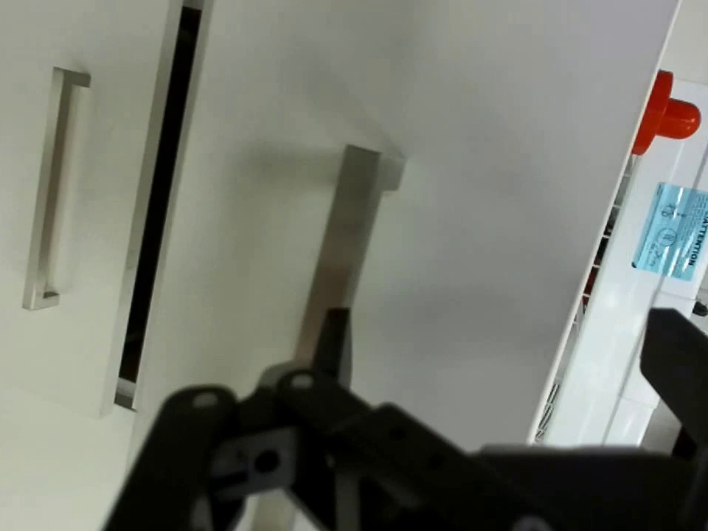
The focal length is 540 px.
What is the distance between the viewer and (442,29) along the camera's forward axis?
176 millimetres

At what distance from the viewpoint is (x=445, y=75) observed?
7.02 inches

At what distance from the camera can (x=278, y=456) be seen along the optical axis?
116 mm

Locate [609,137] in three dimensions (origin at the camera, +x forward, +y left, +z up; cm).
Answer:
(16.8, -8.2, 4.1)

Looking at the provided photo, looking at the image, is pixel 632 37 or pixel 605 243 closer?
pixel 632 37

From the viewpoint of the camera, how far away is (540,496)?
8.3cm

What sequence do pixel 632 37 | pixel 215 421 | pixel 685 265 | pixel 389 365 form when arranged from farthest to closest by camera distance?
pixel 685 265, pixel 389 365, pixel 632 37, pixel 215 421

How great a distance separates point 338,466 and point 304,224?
4.59 inches

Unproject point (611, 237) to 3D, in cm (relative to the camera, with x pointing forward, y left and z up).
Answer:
(57.8, -28.3, 3.1)

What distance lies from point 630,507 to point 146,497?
74mm

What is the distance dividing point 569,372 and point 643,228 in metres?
0.181

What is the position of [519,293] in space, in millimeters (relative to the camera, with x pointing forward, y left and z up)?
(182, -57, -10)

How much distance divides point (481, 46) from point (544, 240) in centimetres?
6.7

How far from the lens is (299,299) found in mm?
205

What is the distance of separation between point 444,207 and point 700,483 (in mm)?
124

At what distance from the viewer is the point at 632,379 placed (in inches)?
22.88

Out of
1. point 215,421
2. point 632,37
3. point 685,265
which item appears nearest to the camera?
point 215,421

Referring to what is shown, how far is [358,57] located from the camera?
0.185 metres

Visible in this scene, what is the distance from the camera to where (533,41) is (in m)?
0.170

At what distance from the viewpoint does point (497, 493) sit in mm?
74

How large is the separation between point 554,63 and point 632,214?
0.464 m

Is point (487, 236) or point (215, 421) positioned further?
point (487, 236)

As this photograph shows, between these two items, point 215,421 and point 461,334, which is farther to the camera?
point 461,334
